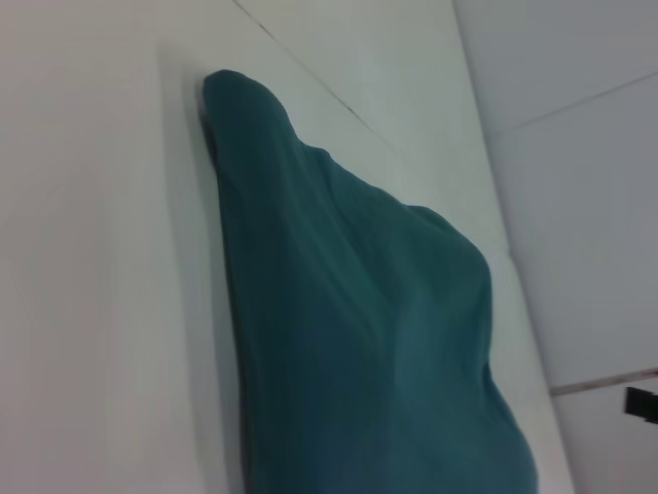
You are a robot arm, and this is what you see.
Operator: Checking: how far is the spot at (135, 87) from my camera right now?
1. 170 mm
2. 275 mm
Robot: 2.
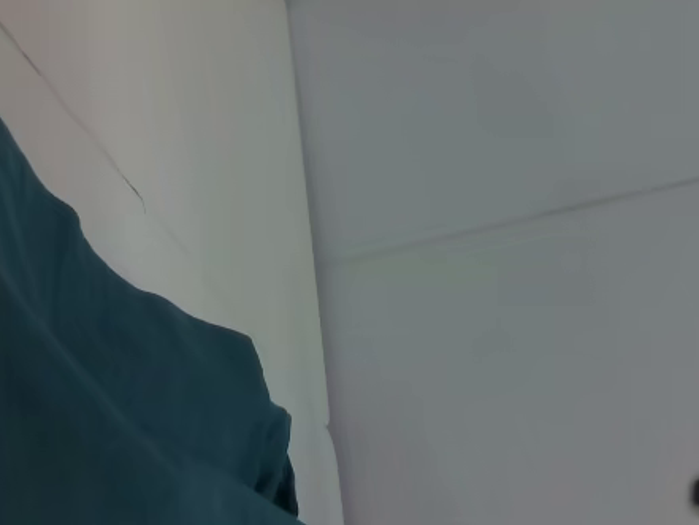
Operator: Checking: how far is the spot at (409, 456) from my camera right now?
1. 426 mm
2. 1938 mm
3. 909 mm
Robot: 3.
